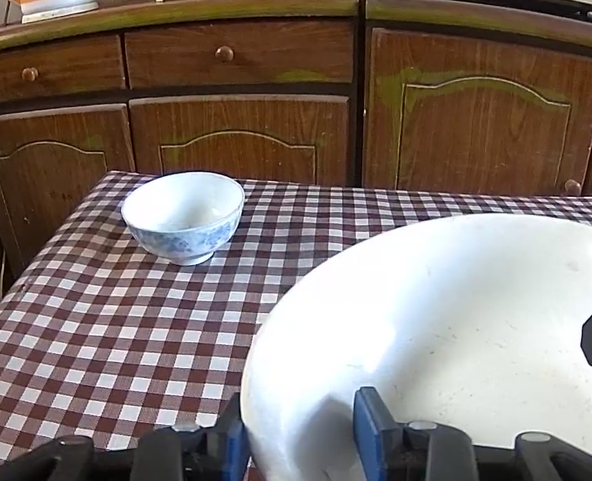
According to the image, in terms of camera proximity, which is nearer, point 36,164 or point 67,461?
point 67,461

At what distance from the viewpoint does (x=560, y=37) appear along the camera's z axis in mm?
652

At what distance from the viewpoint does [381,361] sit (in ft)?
0.586

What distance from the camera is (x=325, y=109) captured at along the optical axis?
0.790 meters

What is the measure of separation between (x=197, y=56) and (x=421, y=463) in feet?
2.538

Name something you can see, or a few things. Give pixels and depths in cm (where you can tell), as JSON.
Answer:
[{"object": "small white bowl", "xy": [184, 215]}, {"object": "checked table", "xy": [87, 340], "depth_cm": 44.1}, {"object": "large white plate", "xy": [481, 340], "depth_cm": 18.1}]

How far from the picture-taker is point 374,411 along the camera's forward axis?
128 mm

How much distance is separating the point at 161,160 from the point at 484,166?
53.9cm

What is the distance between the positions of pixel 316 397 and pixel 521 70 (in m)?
0.704

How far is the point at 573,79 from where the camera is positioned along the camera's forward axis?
683mm

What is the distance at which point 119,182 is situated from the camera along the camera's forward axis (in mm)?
723

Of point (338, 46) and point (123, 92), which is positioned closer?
point (338, 46)

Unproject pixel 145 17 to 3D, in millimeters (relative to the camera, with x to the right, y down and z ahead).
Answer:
(-238, -357, 742)

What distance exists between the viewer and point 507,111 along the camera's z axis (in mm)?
730

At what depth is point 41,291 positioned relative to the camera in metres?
0.491

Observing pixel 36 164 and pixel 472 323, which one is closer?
pixel 472 323

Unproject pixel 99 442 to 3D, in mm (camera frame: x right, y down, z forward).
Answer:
(-149, 149, 346)

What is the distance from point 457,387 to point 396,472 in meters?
0.085
